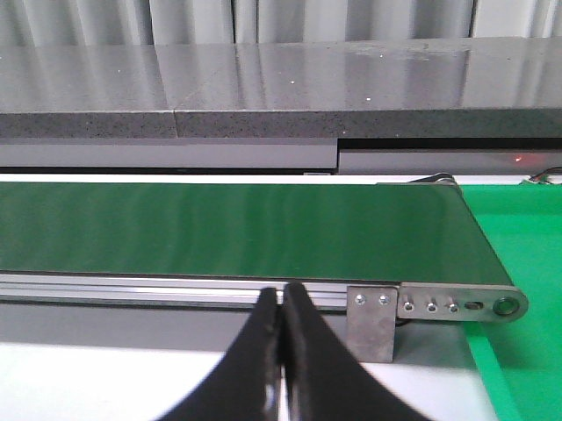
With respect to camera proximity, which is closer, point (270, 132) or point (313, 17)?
point (270, 132)

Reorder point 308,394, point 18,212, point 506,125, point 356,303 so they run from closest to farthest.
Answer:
point 308,394
point 356,303
point 18,212
point 506,125

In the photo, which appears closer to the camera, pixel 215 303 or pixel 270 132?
pixel 215 303

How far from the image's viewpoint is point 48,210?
39.9 cm

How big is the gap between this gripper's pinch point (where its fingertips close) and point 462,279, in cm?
21.2

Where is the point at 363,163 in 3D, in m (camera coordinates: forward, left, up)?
(0.608, -0.120, 0.052)

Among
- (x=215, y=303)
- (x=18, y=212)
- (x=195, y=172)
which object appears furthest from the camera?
(x=195, y=172)

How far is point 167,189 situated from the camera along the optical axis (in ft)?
1.407

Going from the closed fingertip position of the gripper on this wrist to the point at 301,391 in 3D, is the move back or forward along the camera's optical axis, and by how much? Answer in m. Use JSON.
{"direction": "back", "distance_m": 0.048}

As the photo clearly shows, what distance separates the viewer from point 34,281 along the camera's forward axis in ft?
1.045

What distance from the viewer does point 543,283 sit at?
15.20 inches

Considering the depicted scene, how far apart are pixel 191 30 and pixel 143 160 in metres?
0.664

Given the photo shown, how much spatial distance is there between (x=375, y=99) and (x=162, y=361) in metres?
0.433

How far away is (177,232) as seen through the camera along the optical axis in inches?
14.02

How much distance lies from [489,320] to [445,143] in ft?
1.134

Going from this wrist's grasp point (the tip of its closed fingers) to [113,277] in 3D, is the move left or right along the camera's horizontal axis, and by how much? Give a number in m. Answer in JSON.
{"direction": "left", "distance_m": 0.121}

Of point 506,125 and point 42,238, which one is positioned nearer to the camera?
point 42,238

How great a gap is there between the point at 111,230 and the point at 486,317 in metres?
0.292

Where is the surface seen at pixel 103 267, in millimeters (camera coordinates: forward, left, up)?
(318, 128, -49)

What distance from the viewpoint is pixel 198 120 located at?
1.897 ft

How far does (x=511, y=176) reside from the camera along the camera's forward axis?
58.2cm

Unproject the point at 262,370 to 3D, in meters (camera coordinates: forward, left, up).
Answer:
(0.074, 0.003, -0.029)

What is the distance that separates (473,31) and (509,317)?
0.965m

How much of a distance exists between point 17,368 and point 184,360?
0.413ft

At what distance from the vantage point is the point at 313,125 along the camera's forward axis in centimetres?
56.8

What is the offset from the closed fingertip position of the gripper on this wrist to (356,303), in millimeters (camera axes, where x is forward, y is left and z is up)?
(179, -51, -38)

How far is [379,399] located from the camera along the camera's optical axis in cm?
6.5
